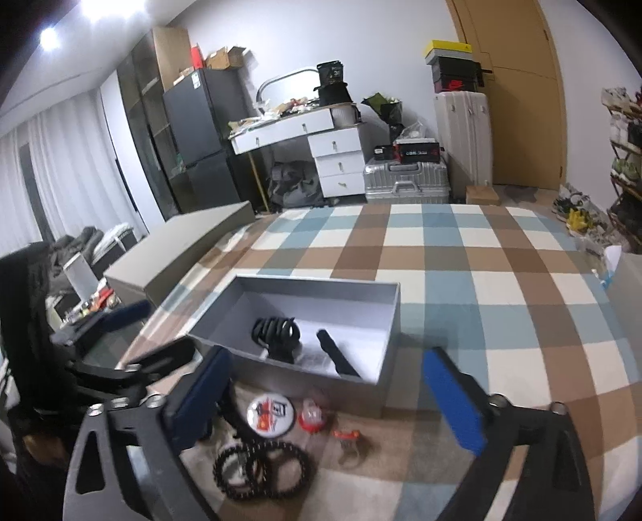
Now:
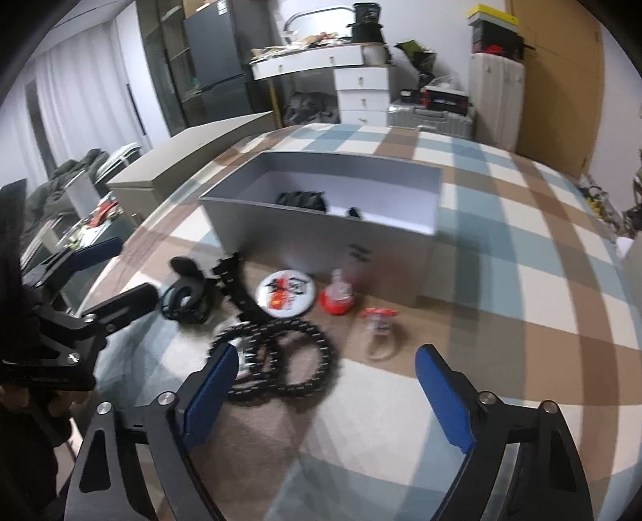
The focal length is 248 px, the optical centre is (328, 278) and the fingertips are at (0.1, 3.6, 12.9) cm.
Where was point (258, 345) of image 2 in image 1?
[252, 462]
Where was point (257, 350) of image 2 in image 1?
[251, 466]
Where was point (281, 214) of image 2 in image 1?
[258, 363]
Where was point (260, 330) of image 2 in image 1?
[251, 451]
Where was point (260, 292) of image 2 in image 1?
[249, 415]
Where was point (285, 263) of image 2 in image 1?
[267, 387]
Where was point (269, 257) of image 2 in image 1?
[253, 381]
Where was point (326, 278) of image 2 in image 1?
[302, 400]
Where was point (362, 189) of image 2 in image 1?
[328, 307]
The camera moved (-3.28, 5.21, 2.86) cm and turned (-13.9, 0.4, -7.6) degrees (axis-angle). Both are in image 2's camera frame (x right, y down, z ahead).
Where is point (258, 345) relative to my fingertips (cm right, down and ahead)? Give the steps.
In image 1: (252, 462)
Lens distortion: too large to triangulate
Estimated depth ≈ 14.4 cm
Right of the camera ≈ -4.3 cm
Down from the camera ≈ 4.2 cm
From the fingertips = (right, down, depth) - fingertips = (-4.3, 4.2, 14.4) - (0.1, 3.6, 12.9) = (-4.4, 0.6, 1.5) cm
Would closing now pinch that exact spot? maybe
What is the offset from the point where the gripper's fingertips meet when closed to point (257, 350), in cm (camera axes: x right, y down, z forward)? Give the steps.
In image 1: (251, 466)
Lens distortion: too large to triangulate
Estimated depth ≈ 14.1 cm
Right of the camera ≈ -4.3 cm
Down from the camera ≈ 4.4 cm
From the fingertips = (right, down, depth) - fingertips = (-4.3, 4.4, 14.1) - (0.1, 3.6, 12.9) = (-4.4, 0.8, 1.2) cm
Would closing now pinch that exact spot? maybe
